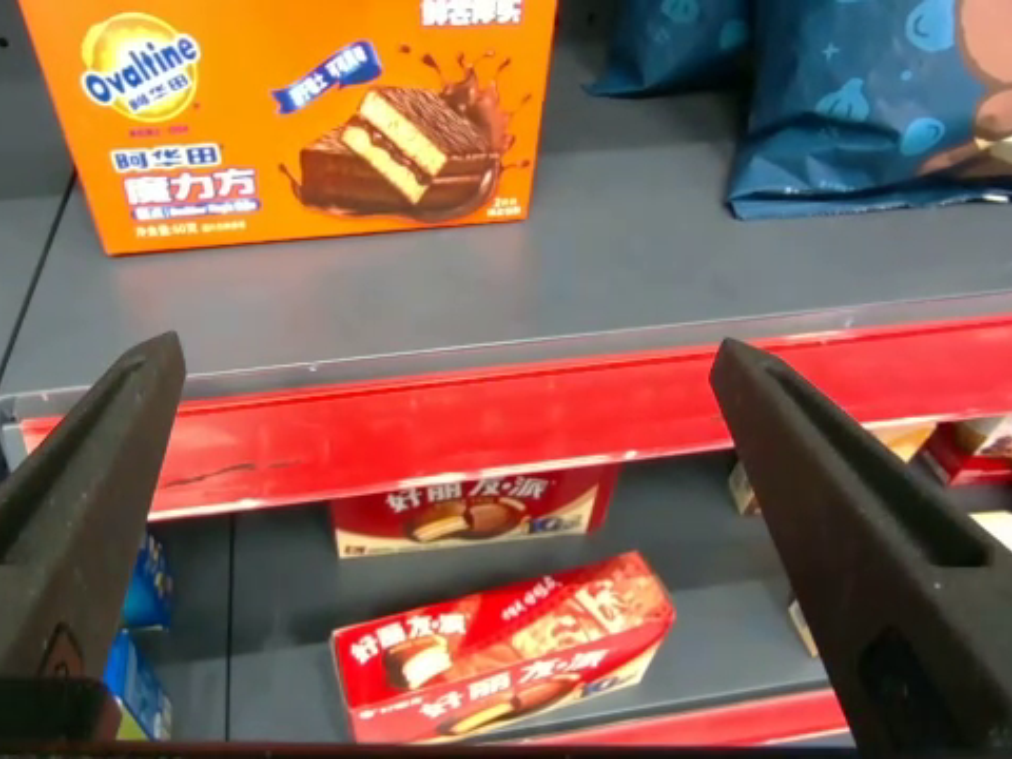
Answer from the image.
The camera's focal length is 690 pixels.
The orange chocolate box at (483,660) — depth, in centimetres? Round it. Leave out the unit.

48

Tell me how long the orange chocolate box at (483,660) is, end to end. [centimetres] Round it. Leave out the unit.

24

